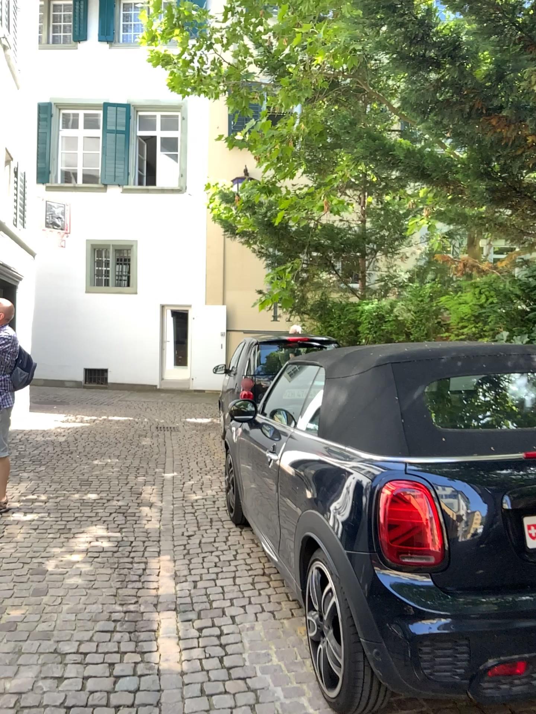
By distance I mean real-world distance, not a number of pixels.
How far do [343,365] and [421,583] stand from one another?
104 centimetres

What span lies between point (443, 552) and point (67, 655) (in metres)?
1.79

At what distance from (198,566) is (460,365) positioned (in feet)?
7.30

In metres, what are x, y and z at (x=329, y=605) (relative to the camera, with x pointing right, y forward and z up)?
(0.23, 2.28, -0.95)

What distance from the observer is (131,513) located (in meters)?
4.91

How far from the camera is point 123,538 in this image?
4301 millimetres

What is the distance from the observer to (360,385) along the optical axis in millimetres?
2588

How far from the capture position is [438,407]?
2.32 m

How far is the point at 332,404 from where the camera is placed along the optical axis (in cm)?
265

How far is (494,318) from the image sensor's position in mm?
4613

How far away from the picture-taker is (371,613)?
2.01 m

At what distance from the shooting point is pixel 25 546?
3.99 metres

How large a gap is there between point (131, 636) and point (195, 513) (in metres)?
2.08

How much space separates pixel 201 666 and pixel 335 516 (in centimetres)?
106

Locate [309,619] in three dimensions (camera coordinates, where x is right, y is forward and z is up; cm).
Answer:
(17, 254, -112)

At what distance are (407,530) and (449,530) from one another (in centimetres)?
14

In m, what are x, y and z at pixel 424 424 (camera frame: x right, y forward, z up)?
(0.59, 2.27, -0.26)

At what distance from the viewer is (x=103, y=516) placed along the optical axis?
15.7 feet
